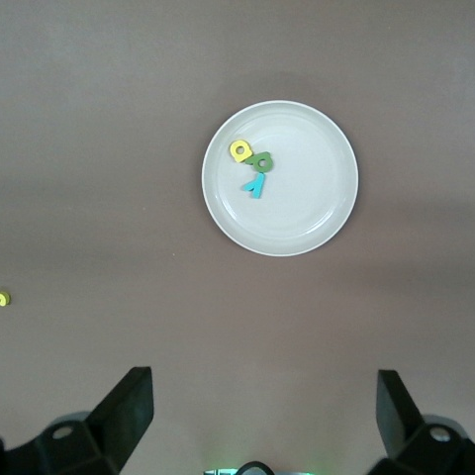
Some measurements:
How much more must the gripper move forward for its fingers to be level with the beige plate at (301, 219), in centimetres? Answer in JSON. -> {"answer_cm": 36.3}
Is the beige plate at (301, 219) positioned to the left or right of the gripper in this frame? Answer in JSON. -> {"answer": "right"}
